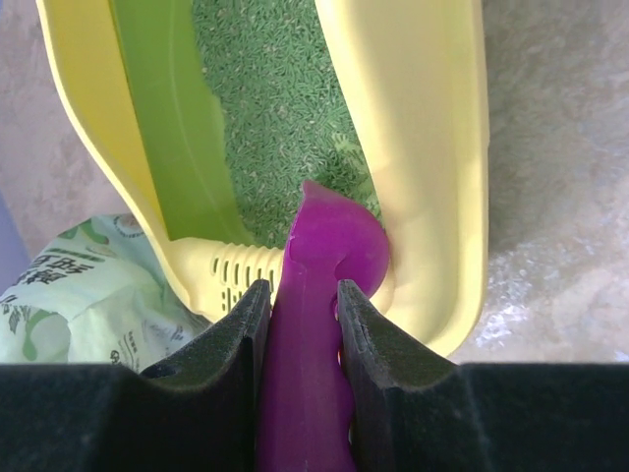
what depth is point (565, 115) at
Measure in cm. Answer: About 24.4 cm.
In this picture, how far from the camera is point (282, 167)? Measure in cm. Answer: About 37.2 cm.
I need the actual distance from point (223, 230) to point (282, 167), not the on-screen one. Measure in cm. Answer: About 9.0 cm.
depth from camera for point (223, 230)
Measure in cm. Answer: About 41.1 cm.
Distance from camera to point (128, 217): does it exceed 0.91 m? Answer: No.
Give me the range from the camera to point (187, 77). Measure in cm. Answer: About 38.1 cm.
